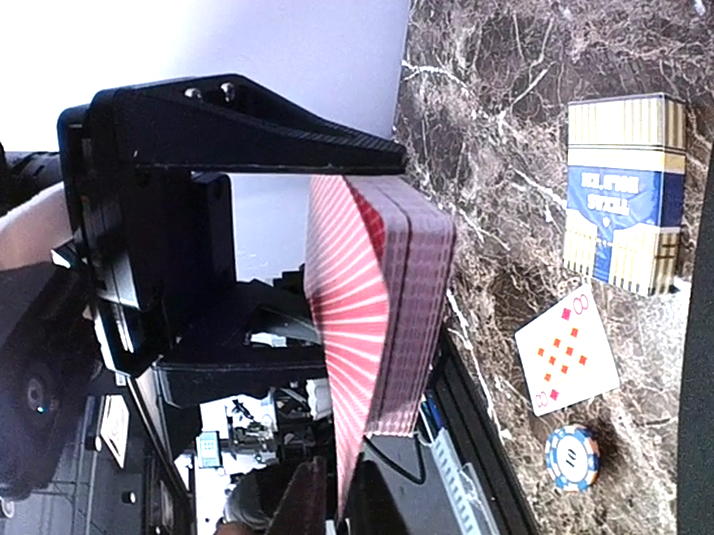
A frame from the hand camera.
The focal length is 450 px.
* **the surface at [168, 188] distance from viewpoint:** 13.6 cm.
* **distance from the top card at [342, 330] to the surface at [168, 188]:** 7.4 cm.
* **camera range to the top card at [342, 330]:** 11.8 cm.
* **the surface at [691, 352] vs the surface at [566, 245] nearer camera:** The surface at [691, 352].
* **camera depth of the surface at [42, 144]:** 47.1 cm.
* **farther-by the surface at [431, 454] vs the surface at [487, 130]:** 12.4 cm.
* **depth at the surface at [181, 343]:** 15.1 cm.
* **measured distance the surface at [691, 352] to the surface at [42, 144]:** 67.7 cm.
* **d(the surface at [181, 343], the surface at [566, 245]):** 19.7 cm.
